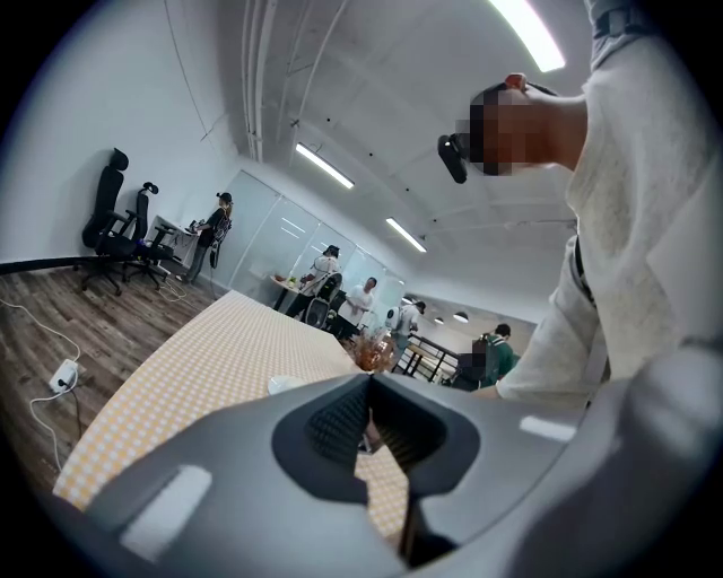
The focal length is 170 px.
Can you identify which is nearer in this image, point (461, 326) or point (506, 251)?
point (506, 251)

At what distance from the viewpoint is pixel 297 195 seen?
3.480m

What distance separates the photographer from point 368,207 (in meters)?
4.292

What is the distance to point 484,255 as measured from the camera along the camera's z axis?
3690 mm

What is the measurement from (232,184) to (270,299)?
270.3 centimetres

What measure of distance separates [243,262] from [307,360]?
350.4 cm

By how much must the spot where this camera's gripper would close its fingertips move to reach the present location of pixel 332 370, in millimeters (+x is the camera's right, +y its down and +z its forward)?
(-157, 331, 624)

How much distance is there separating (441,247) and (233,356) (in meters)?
5.134

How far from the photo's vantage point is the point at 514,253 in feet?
10.117

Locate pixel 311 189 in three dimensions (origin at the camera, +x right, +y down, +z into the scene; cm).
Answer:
(-126.2, -232.4, 358.1)

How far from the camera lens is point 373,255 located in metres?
4.648

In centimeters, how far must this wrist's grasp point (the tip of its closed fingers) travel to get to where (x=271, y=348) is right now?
67.4

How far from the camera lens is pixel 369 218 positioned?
4.392 metres

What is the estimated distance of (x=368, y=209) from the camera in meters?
4.311

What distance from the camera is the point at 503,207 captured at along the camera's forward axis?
2.449 m

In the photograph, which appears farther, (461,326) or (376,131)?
(461,326)

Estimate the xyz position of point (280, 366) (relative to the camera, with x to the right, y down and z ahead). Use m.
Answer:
(-0.302, 0.283, 0.544)

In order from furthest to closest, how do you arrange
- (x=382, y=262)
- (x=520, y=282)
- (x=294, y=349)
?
(x=382, y=262) → (x=520, y=282) → (x=294, y=349)

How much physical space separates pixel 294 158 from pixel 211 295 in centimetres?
340.4

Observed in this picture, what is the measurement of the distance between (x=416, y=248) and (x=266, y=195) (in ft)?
14.521

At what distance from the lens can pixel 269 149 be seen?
2.907 m

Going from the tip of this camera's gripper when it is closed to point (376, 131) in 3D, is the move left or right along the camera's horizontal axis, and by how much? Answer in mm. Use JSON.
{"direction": "right", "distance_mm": 195}

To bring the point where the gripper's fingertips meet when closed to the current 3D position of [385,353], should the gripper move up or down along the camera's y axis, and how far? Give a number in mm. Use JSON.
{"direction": "down", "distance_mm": 225}

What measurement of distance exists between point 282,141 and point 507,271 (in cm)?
585.3

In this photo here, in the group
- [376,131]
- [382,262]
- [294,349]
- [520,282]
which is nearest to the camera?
[294,349]

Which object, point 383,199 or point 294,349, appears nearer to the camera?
point 294,349

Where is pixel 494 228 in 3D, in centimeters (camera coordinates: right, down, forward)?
(279.4, -128.5, 306.7)
